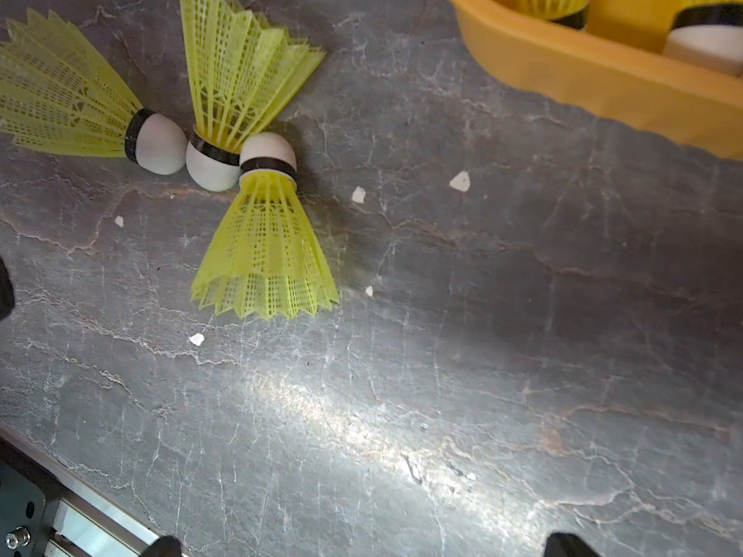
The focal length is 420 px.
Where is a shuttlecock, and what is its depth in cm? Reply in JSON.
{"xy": [64, 103], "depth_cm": 19.7}
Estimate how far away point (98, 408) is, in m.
0.257
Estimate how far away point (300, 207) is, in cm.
19.2
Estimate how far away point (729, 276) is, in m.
0.168
